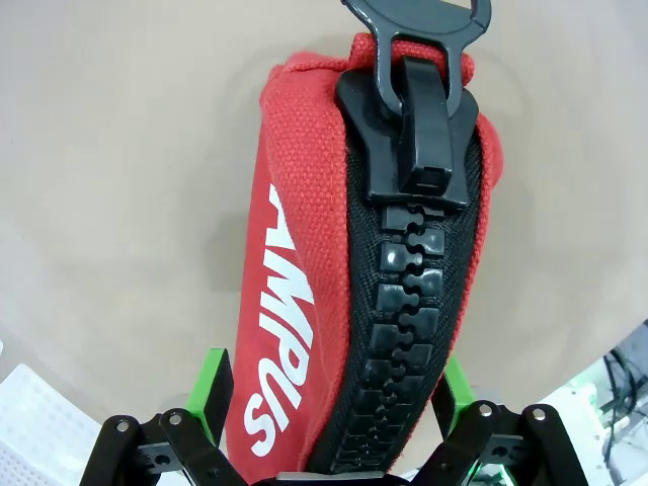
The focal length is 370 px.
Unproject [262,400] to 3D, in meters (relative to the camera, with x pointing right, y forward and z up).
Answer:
(-0.030, 0.171, -0.074)

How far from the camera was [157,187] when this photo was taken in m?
0.161

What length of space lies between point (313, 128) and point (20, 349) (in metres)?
0.302

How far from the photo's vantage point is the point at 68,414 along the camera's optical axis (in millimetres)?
231

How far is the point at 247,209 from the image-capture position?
167 mm

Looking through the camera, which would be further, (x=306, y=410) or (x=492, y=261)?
(x=492, y=261)

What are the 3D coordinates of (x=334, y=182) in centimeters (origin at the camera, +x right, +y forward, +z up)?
(0.2, 7.4, 1.4)

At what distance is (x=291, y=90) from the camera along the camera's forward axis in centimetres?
8.4

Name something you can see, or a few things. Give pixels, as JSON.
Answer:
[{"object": "pouch", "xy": [305, 305]}]

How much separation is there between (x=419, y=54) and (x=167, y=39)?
0.378 ft

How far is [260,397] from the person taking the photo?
173 millimetres

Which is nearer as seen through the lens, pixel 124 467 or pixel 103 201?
pixel 124 467

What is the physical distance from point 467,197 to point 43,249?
0.739 feet

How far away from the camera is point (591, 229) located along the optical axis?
0.556 feet

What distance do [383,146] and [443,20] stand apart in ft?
0.122

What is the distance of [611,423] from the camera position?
353 millimetres

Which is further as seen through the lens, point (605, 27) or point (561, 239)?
point (561, 239)

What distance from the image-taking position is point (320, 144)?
7.5cm
